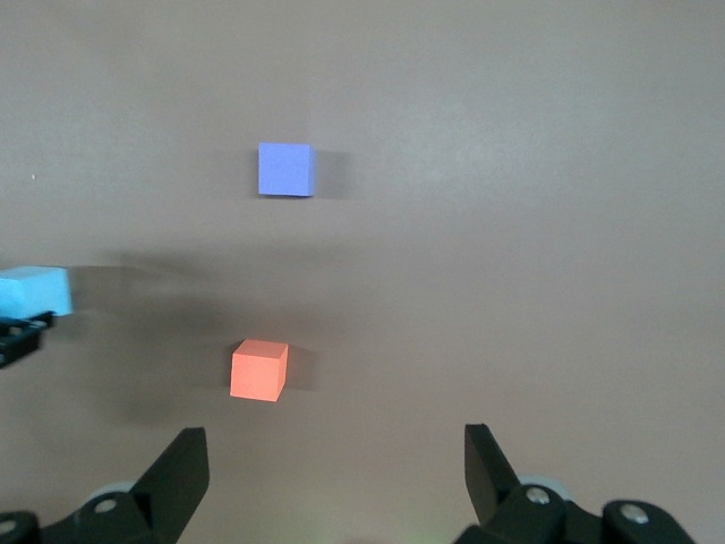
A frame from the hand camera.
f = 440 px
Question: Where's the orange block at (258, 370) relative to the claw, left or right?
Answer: left

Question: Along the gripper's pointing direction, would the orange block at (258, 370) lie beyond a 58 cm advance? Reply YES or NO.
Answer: NO

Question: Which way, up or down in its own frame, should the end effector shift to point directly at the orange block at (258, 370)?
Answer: down

